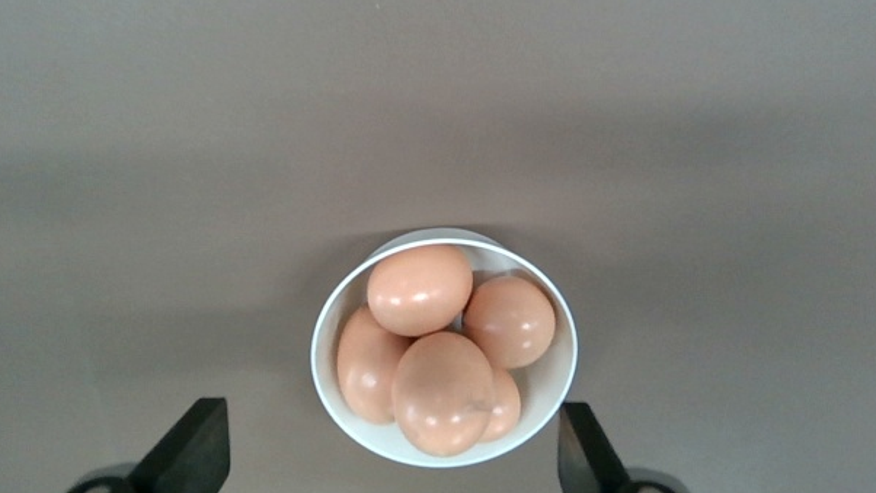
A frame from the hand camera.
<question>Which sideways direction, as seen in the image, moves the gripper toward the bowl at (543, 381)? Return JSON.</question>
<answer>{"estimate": "right"}</answer>
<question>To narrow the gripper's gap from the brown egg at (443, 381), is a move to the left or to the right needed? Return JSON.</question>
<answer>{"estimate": "right"}</answer>
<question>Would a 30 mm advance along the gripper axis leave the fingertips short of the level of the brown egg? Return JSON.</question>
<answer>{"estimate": true}</answer>
